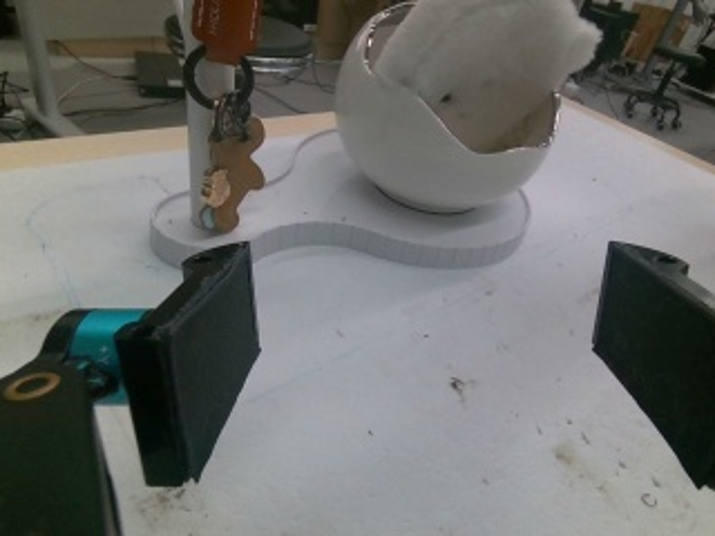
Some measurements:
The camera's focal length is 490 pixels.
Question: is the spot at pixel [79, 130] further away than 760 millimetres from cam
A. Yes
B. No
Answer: A. Yes

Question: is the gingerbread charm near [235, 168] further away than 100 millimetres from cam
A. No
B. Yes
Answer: B. Yes

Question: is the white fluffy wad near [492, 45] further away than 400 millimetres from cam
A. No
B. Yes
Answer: A. No

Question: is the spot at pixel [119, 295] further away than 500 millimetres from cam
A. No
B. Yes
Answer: A. No

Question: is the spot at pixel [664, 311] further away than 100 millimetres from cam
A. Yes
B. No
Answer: B. No

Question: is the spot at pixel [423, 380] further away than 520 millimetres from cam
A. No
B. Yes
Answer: A. No

